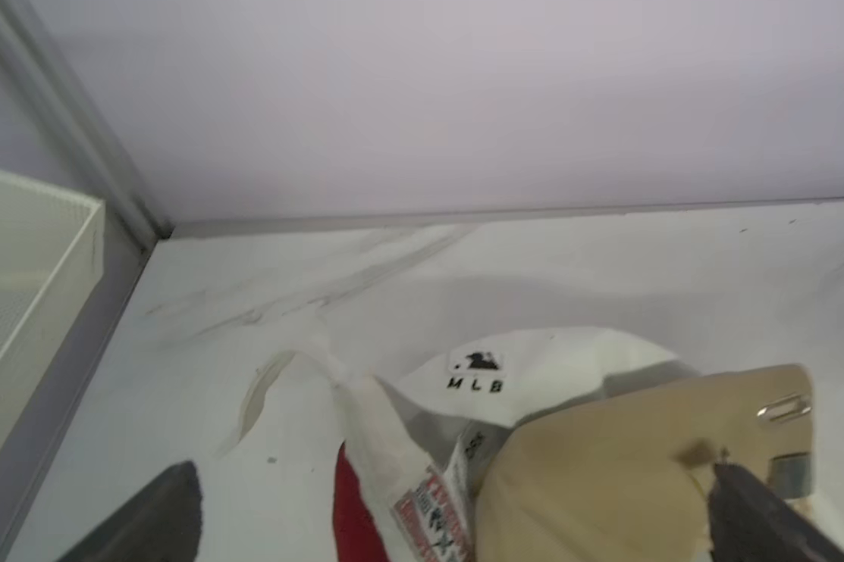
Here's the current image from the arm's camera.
**Question:** Which way should the end effector shift to line up with the red cap at pixel [368, 554], left or right?
**Answer:** Left.

**Question:** Depth estimate for the red cap at pixel [368, 554], please. In cm, please.
**Answer:** 20.0 centimetres.

**Question:** Estimate the vertical offset, in the gripper's own frame, from the end-effector axis to the red cap at pixel [368, 554]. In cm, please.
**Answer:** Down 11.6 centimetres.

**Question:** What about the white MLB cap at pixel [478, 381], within 6.2 centimetres of the jaw tips?
**Answer:** No.

